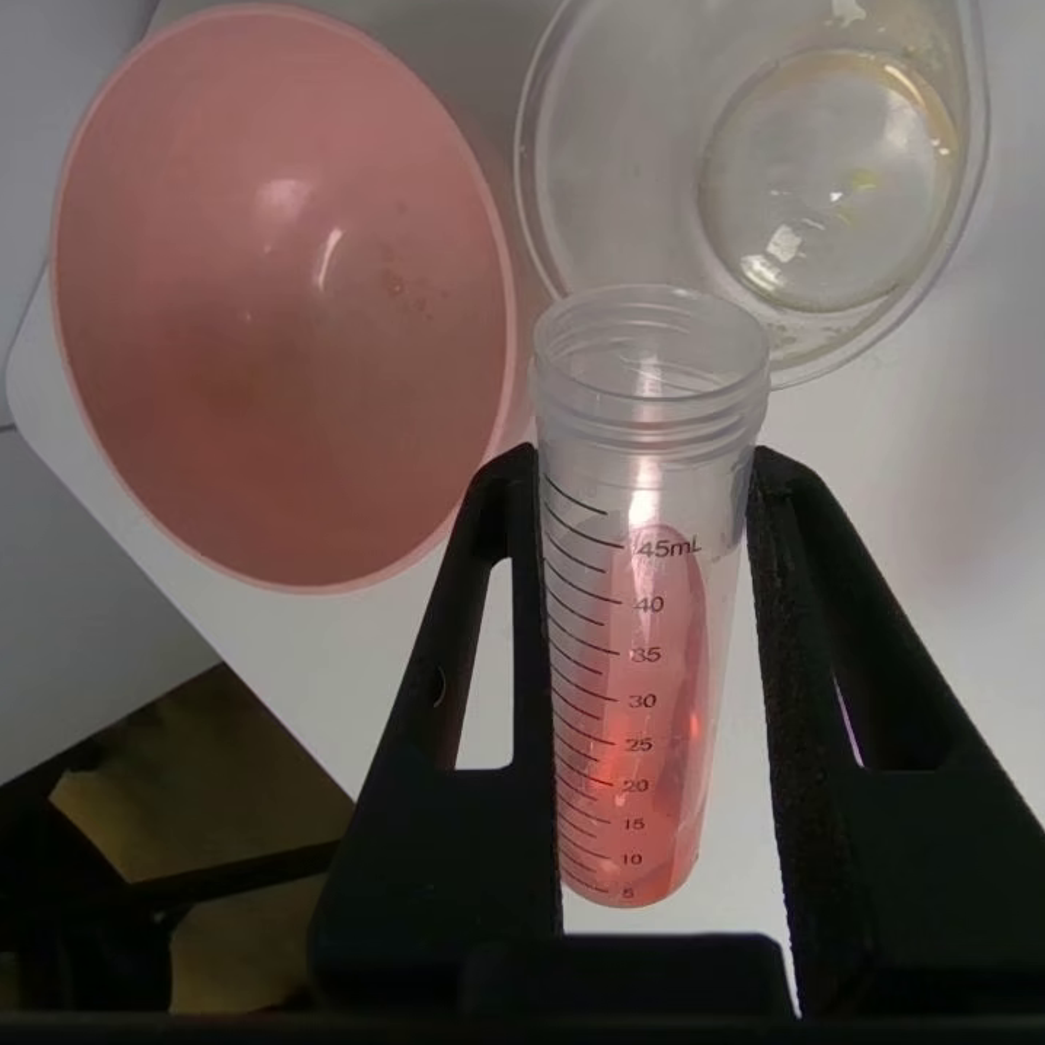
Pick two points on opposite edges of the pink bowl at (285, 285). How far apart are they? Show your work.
Physical size ≈ 13.4 cm
Opposite edges: (69, 370), (500, 226)
Size in pixels = sqrt((500 - 69)^2 + (370 - 226)^2) = 454 px
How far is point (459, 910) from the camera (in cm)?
7.0
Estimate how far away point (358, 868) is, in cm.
7.3
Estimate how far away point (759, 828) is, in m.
0.311
